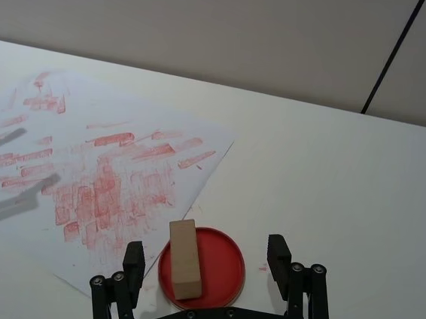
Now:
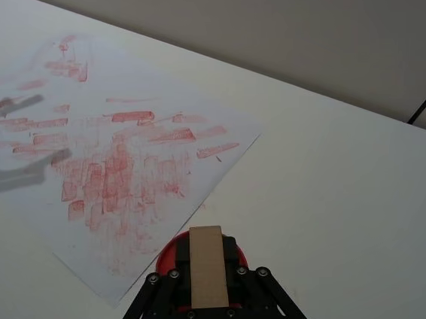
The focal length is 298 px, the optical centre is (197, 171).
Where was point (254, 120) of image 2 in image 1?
[226, 129]
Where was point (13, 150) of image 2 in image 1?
[2, 185]
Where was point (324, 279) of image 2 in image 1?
[309, 260]
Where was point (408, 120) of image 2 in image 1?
[361, 111]
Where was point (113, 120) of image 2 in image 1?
[95, 145]
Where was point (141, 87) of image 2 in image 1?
[118, 111]
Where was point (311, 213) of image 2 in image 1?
[289, 204]
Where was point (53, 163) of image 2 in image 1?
[43, 191]
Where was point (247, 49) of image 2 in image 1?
[211, 66]
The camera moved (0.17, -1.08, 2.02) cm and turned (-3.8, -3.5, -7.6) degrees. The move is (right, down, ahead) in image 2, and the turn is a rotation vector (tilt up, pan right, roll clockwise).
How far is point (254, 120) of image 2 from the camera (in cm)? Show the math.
In image 1: (226, 129)
Lens distortion: small
Without the rotation = (226, 129) rotated by (3.8, 3.5, 7.6) degrees = (252, 114)
Disparity in y = 114 - 120 = -6 px, too small to triangulate
Depth ≈ 29.9 cm
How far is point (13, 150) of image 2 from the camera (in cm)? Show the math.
In image 1: (2, 185)
Lens distortion: small
Without the rotation = (2, 185) rotated by (3.8, 3.5, 7.6) degrees = (28, 141)
Disparity in x = 28 - 13 = 15 px
Pixels from centre = 28 - 197 = -169 px
Depth = (focal length · move right - pixels from centre · move ahead) / disparity = (298 · 0.17 - (-169) · 2.02) / 15 = (50.66 - (-341.38)) / 15 = 392.04 / 15 = 26.1 cm
